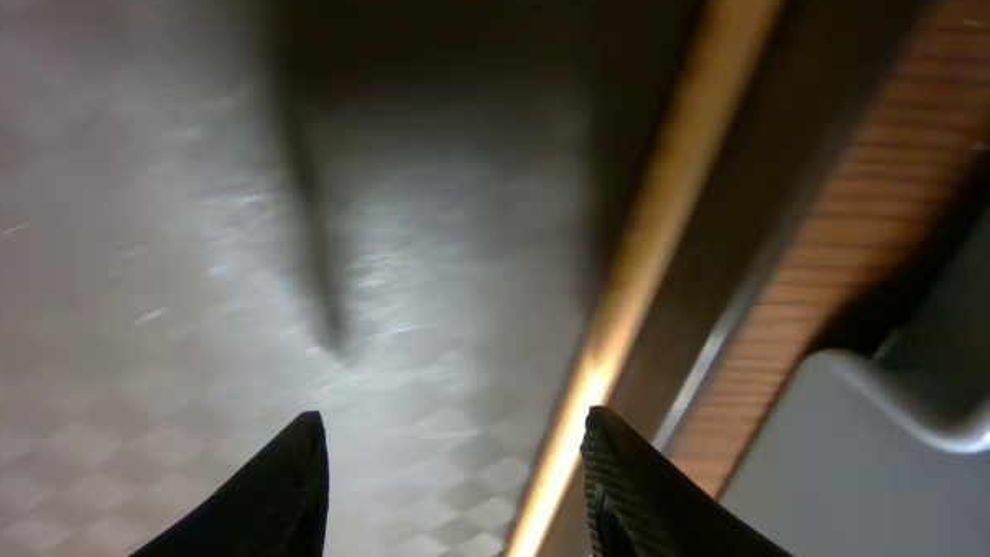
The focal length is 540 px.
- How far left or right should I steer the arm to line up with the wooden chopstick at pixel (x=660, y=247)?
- right: 3.9 cm
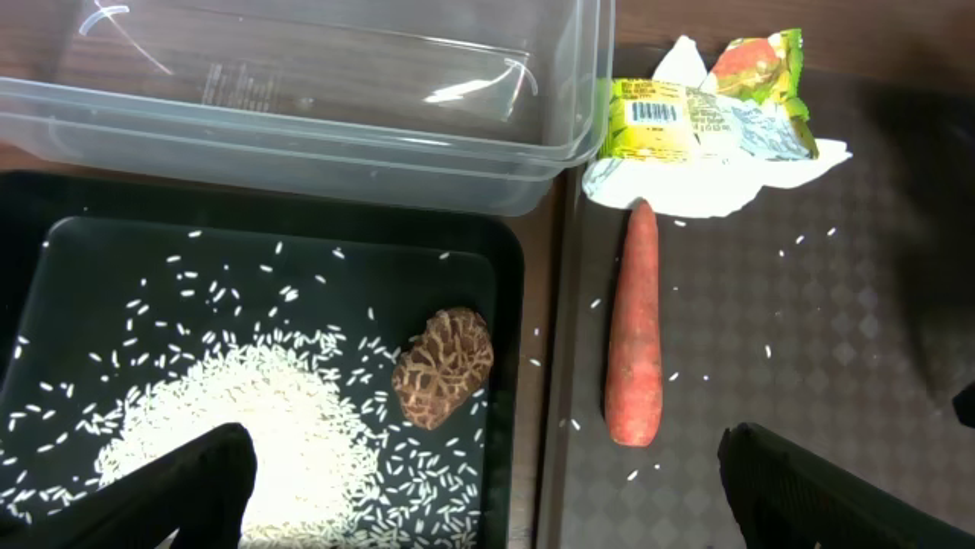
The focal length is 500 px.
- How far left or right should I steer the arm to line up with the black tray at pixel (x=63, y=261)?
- left: 23.2 cm
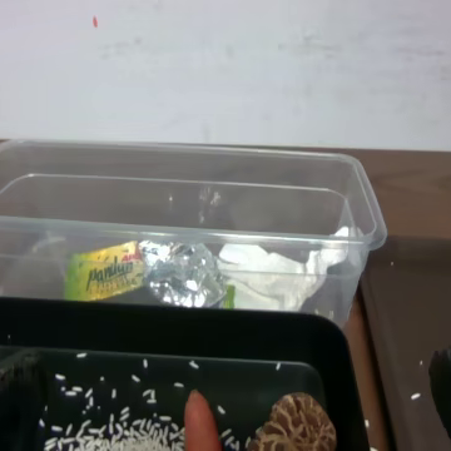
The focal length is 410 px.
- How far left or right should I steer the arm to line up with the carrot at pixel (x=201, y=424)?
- left: 2.2 cm
